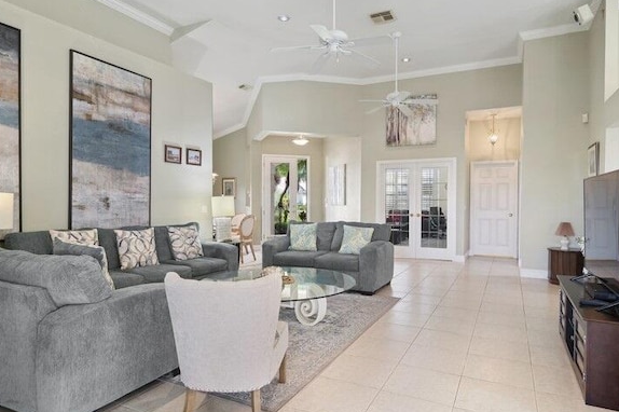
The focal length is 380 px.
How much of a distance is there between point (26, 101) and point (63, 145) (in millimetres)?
524

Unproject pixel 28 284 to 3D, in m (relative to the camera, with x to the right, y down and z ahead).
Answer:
(-1.50, 0.42, 2.07)

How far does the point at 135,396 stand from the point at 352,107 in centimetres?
707

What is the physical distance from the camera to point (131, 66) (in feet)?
16.3

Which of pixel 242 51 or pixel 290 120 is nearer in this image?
pixel 242 51

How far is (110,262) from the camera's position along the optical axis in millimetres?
4109

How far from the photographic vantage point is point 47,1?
436 cm

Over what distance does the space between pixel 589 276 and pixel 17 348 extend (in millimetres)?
4438

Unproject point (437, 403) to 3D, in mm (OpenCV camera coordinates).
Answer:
(787, 1216, 2305)

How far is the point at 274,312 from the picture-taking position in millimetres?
1998

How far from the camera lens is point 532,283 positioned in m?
5.59

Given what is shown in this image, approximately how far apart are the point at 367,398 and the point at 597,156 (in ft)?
15.0

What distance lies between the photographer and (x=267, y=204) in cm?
1013

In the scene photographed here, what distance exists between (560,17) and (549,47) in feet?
1.72

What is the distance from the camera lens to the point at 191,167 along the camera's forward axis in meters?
5.88

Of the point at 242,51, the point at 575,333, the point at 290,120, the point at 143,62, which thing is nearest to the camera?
the point at 575,333

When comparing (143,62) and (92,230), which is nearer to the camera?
(92,230)

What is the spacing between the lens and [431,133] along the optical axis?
7.72 m

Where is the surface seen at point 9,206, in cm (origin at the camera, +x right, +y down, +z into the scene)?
(-240, 0, 310)

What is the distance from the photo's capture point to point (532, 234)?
5.98 metres

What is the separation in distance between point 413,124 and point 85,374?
7.21 metres

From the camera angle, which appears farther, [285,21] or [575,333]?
[285,21]

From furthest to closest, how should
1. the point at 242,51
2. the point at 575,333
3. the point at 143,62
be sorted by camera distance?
the point at 242,51 → the point at 143,62 → the point at 575,333
